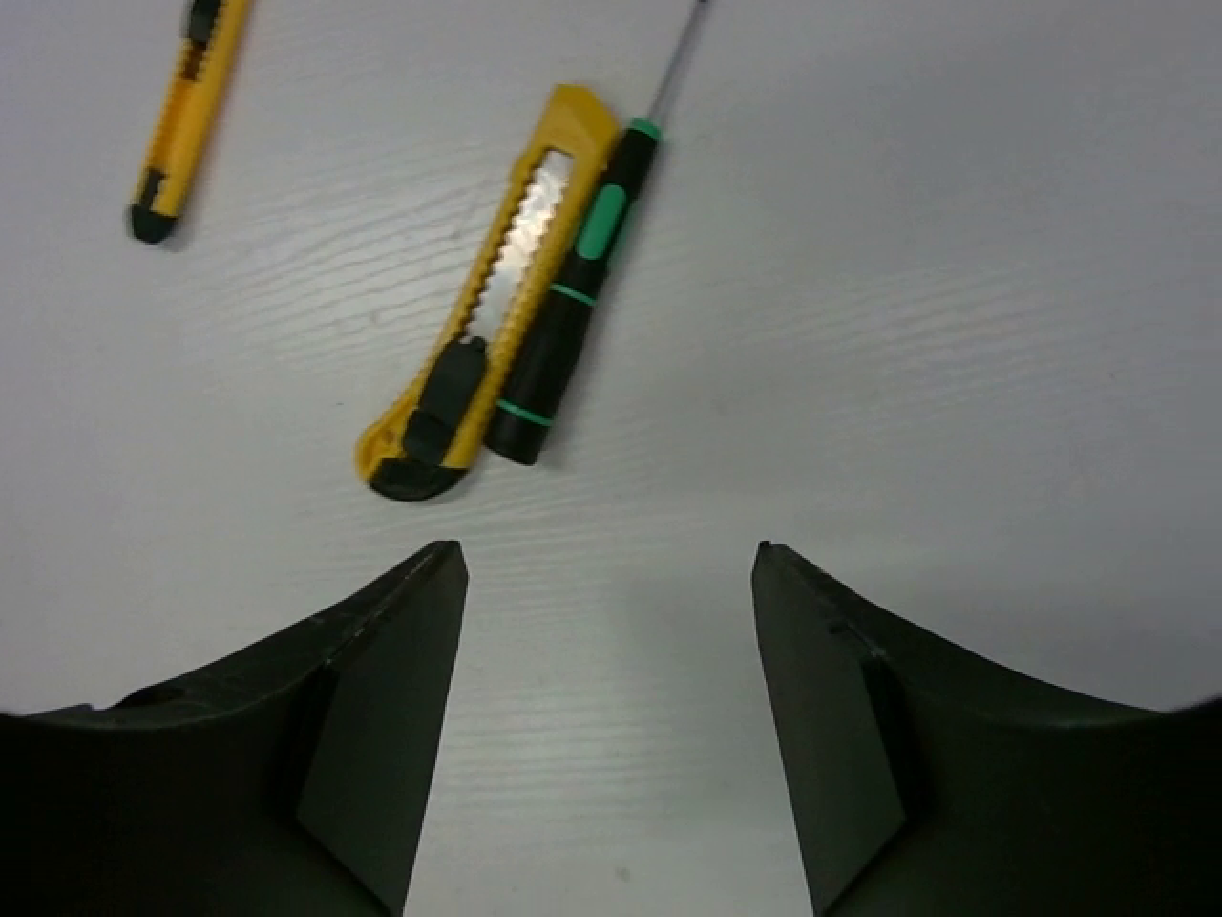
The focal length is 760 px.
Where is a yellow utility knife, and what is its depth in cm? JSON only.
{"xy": [422, 447], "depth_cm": 21.4}
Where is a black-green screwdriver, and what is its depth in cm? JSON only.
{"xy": [545, 363], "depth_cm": 20.1}
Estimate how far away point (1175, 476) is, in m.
0.18
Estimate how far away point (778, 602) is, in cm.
12.6
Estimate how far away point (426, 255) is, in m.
0.22
